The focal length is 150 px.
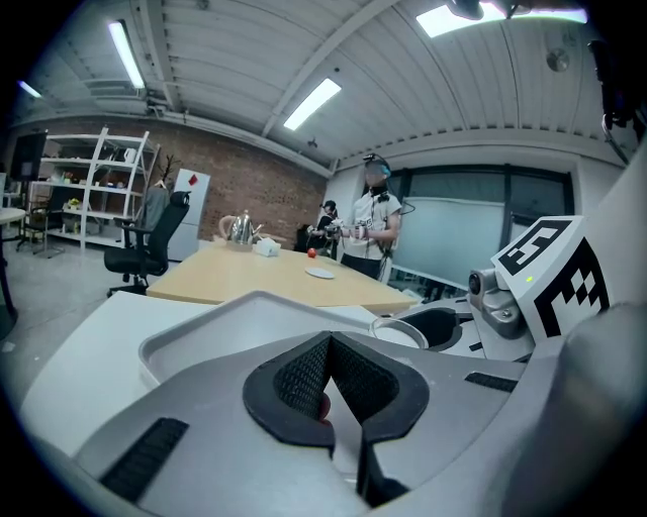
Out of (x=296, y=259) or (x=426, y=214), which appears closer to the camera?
(x=296, y=259)

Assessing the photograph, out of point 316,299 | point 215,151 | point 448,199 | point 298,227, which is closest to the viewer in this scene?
point 316,299

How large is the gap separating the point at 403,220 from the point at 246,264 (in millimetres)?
2528

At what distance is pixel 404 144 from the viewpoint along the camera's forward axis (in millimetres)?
2011

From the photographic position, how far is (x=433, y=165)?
199.5cm

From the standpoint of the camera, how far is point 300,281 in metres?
0.576

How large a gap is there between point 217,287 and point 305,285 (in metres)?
0.288

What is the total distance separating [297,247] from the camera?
341.4 centimetres

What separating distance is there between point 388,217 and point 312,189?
9.896 ft

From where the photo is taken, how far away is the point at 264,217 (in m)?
3.116

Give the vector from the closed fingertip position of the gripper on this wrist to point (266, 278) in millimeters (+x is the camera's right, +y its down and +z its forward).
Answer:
(-222, 19, 390)

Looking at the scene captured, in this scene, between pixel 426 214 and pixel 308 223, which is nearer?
pixel 426 214

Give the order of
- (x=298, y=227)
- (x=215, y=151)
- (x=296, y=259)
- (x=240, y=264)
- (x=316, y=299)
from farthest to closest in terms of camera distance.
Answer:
1. (x=298, y=227)
2. (x=215, y=151)
3. (x=296, y=259)
4. (x=240, y=264)
5. (x=316, y=299)

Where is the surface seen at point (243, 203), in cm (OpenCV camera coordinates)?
(-174.9, -109.5, 279.0)

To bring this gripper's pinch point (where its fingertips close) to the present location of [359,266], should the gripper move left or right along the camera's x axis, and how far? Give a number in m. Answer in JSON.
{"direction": "right", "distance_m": 0.242}

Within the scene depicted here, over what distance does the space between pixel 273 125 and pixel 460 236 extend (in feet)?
12.088

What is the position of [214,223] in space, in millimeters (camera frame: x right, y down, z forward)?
(-2239, -657, 2567)

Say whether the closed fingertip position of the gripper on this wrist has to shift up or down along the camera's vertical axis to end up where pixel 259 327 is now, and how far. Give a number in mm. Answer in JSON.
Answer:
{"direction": "down", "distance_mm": 57}

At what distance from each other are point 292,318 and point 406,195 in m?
2.914

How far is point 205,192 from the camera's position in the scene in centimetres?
194.0

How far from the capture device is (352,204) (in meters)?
3.008

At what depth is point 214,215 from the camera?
2.531m

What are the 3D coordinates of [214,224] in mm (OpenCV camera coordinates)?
(-2240, -638, 2570)

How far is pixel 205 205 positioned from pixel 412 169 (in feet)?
12.822

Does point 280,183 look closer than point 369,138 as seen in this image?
No

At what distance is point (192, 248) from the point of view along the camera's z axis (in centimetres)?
202.5

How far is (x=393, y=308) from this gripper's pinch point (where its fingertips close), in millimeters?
565
